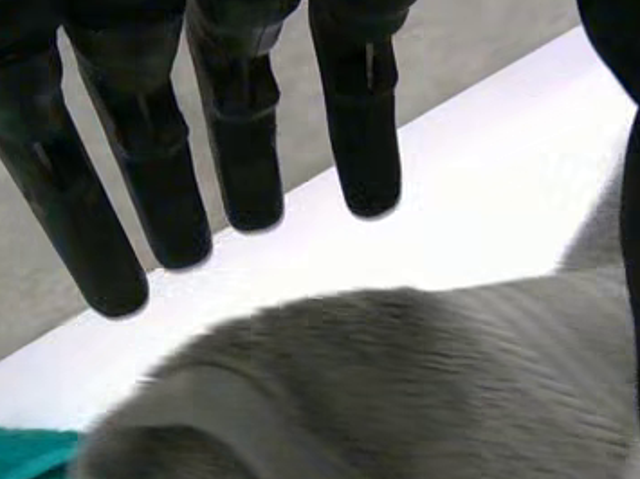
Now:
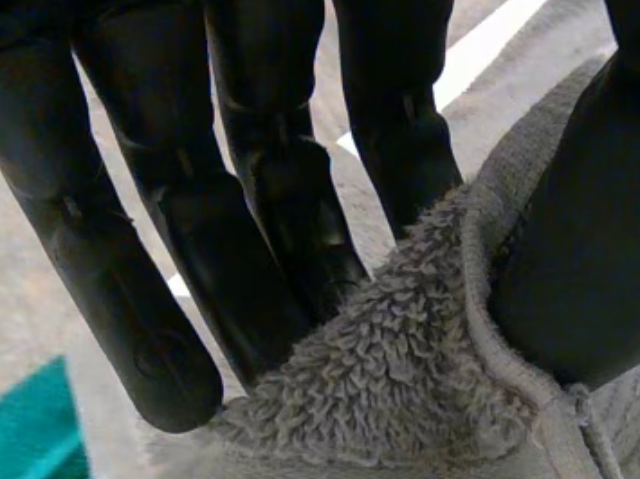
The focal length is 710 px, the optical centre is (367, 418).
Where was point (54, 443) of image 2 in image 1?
out of view
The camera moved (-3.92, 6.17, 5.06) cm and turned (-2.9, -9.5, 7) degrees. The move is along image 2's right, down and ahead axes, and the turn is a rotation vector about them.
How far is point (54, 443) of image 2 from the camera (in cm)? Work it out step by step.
Same point in image 1: out of view, so can't triangulate
Depth by eye ~ 27.5 cm
